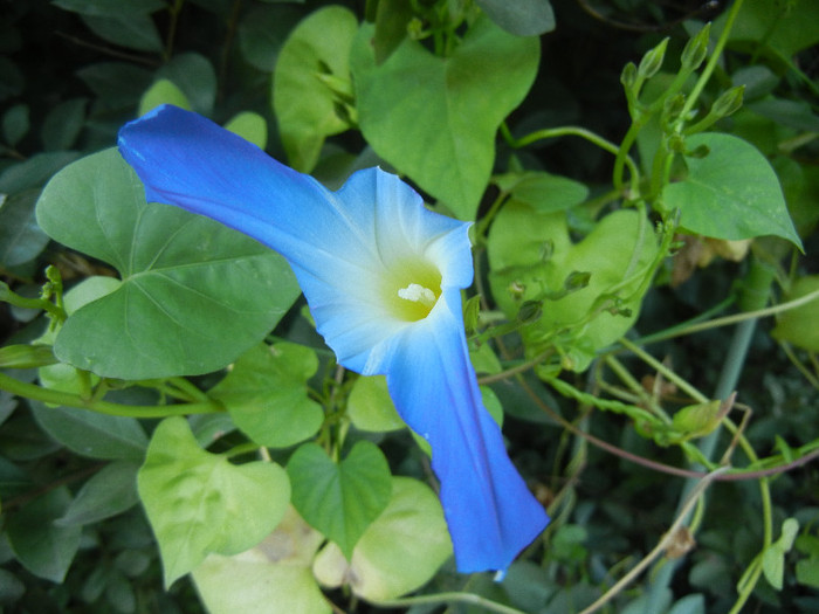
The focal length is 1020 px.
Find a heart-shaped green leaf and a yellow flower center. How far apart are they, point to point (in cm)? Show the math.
Heart-shaped green leaf: pixel (160, 276), depth ≈ 15.4 cm
Yellow flower center: pixel (412, 290), depth ≈ 13.7 cm
Difference in the image plane ≈ 3.8 cm
Depth difference = 15.4 − 13.7 = 1.7 cm
Total distance = √(difference in the image plane² + depth difference²) = √(3.8² + 1.7²) = 4.2 cm
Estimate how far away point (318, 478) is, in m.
0.168
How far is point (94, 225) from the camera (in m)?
0.154
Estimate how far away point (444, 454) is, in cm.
11.8
